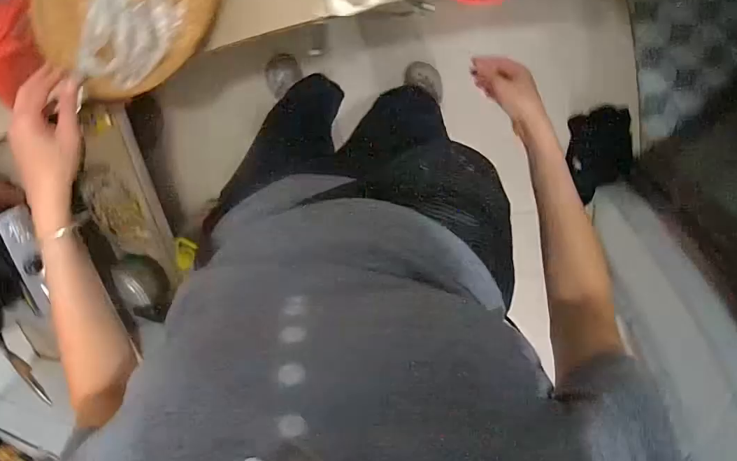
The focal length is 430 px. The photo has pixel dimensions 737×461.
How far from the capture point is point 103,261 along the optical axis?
1126 mm

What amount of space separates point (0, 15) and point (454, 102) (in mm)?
1121

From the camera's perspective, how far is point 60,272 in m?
0.323

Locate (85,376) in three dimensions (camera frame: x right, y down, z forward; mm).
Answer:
(-264, 149, 332)

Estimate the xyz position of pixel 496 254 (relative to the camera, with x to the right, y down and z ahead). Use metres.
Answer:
(0.125, 0.024, 0.407)

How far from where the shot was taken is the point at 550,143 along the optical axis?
441mm

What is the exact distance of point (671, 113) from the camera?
43.92 inches

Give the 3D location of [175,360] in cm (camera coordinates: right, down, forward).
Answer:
(-9.7, 6.9, 19.8)

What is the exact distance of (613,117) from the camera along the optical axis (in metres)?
1.150

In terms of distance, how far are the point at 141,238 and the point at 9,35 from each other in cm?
84.7

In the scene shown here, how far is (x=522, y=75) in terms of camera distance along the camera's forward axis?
0.505 meters

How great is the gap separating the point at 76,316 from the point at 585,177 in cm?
134.1

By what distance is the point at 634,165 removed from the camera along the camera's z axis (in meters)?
1.184

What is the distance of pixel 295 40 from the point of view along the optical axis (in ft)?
3.740

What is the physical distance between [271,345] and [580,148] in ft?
4.100

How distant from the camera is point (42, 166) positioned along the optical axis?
11.66 inches
